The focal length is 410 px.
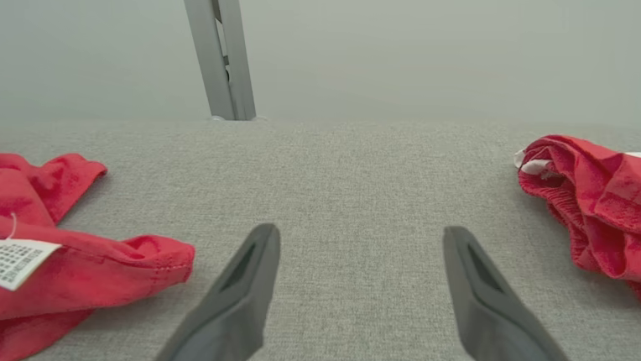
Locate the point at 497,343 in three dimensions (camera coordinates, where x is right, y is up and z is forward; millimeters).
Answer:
(33, -30, 73)

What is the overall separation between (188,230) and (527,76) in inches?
24.05

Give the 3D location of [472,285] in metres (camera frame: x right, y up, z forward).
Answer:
(0.032, -0.022, 0.084)

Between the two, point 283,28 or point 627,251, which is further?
point 283,28

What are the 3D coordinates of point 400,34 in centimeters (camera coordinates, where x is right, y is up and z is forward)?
(12.2, 22.3, 63.7)

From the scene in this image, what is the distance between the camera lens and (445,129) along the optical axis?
1.228 ft

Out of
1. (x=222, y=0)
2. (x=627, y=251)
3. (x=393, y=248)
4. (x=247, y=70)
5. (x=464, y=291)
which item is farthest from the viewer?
(x=247, y=70)

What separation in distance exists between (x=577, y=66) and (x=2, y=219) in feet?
2.43

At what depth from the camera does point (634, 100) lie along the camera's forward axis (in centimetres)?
66.3

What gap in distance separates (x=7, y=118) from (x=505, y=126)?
82.8 cm

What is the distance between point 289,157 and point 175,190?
0.09 meters

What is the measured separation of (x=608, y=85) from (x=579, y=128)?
0.36m

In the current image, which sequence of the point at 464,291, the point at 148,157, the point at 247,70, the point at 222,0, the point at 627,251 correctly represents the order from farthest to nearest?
the point at 247,70 → the point at 222,0 → the point at 148,157 → the point at 627,251 → the point at 464,291

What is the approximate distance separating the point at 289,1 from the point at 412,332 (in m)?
0.56

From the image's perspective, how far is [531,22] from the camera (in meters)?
0.61

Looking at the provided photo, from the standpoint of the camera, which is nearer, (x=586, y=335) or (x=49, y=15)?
(x=586, y=335)

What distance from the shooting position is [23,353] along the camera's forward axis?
186 millimetres

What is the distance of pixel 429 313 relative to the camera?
198 mm

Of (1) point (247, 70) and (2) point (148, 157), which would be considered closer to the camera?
(2) point (148, 157)

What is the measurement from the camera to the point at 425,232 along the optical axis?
0.812 feet

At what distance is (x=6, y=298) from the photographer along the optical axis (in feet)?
0.58

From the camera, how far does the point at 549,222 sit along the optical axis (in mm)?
251

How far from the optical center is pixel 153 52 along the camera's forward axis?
0.68 metres
